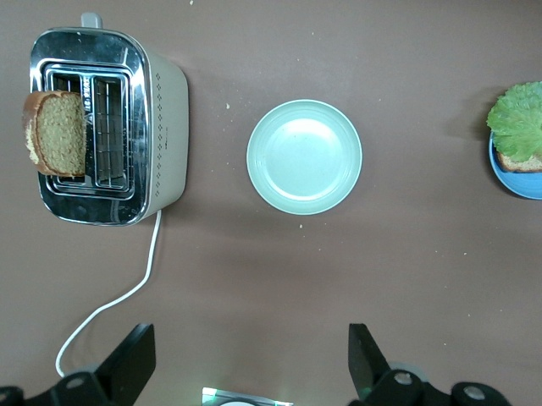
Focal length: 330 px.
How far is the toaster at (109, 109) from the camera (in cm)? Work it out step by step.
Physical span ≈ 24.3 cm
Edges: (106, 30), (114, 225)
Span in pixels = √((114 - 106)² + (225 - 30)²) = 195 px
Distance = focal length × physical span / span in pixels = 330 × 24.3 / 195 = 41.1 cm
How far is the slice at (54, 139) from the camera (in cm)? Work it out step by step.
Physical span ≈ 10.0 cm
Edges: (54, 91), (54, 174)
Span in pixels = 174 - 91 = 83 px
Distance = focal length × physical span / span in pixels = 330 × 10.0 / 83 = 39.8 cm
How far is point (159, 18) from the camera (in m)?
0.555
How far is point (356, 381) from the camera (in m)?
0.135
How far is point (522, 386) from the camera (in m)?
0.666
